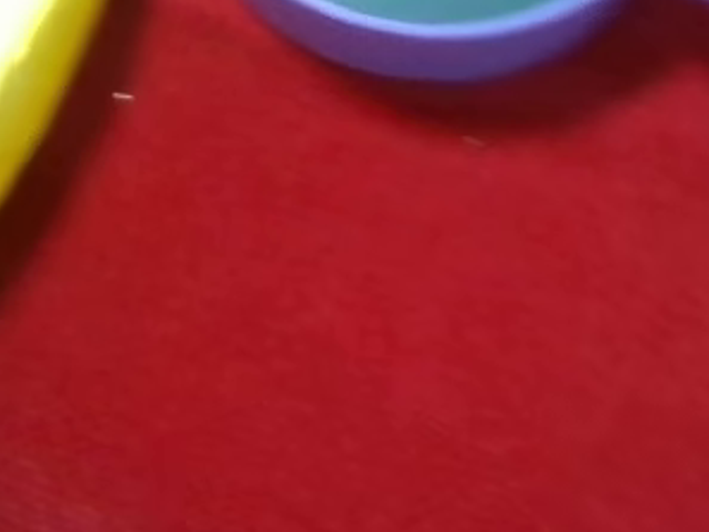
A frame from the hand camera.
Q: How far does the point at (146, 330) lie from the point of view of this shot, in metres? Just the number.
A: 0.384
Q: What is the depth value of the point at (232, 485), in metres? Just the number.
A: 0.373
Q: Let me know the depth of the point at (526, 411). Answer in metres. Just the number.
A: 0.381
Q: Distance between the point at (232, 485) and the point at (263, 370) please
Answer in metres. Just the number.
A: 0.030
Q: How far is the point at (263, 370) from where the picture was taken, in metres? Just the number.
A: 0.382
Q: Using depth, how far is the point at (146, 330) from the point at (526, 411), in metres? Just the number.
A: 0.102
